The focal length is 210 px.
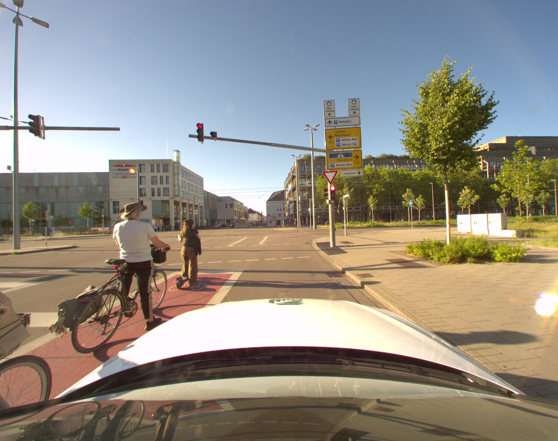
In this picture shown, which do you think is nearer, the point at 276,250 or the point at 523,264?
the point at 523,264

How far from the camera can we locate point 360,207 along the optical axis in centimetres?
6756

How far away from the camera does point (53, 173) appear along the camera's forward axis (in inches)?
2333

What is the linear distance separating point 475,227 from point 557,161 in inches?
3123

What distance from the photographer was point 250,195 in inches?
1336

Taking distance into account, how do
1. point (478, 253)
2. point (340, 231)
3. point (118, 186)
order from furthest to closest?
point (118, 186) → point (340, 231) → point (478, 253)

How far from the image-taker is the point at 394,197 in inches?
2708

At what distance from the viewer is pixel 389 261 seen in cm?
671

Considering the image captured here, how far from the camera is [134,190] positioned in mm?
60795

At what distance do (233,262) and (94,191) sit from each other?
74.9 metres

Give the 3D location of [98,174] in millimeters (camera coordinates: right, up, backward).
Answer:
(-53256, 12619, -60338)

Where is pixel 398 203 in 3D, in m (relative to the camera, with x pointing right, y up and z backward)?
(37.72, 5.13, -68.24)

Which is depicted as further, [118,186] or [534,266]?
[118,186]

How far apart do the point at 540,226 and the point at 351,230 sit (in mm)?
14729

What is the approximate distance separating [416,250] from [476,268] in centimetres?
209

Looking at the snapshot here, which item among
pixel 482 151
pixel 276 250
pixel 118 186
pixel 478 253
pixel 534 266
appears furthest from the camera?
pixel 118 186

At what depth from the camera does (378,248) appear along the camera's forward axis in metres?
9.47

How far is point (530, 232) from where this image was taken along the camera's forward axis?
42.3 feet

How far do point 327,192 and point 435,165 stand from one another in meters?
52.8

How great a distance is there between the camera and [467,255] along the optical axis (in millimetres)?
6348

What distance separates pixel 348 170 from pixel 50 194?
84249 mm

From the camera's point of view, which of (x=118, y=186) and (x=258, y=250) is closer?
(x=258, y=250)

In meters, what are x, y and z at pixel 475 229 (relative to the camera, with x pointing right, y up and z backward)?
(13.86, -0.75, -15.05)
